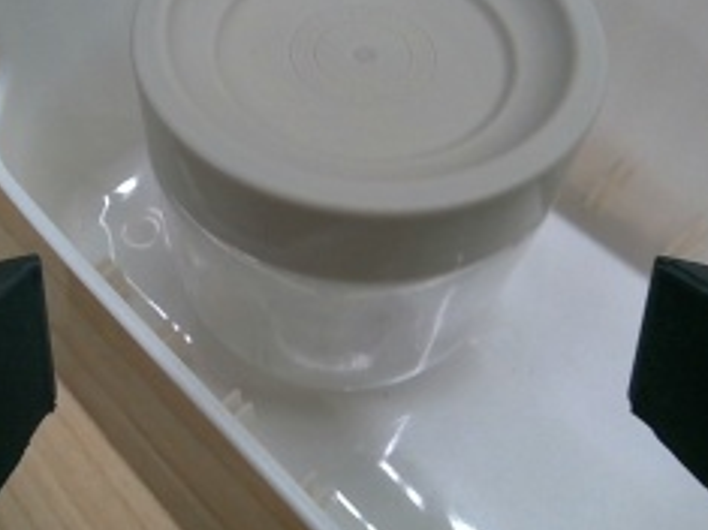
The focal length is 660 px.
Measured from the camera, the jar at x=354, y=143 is 10.3 centimeters away.
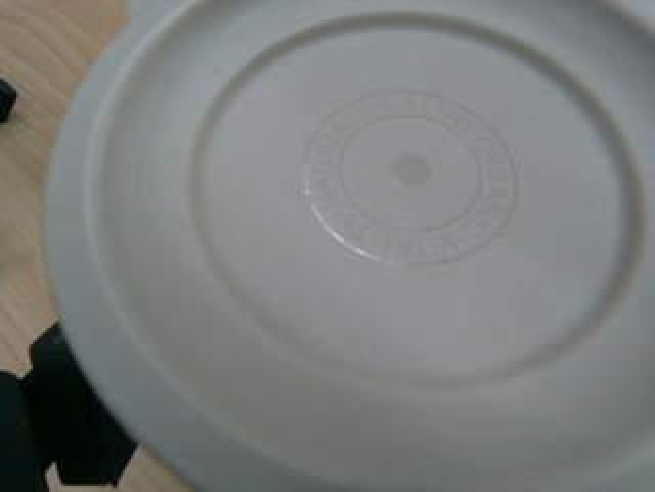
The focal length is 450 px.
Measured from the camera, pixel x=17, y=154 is 23.4 centimeters away.
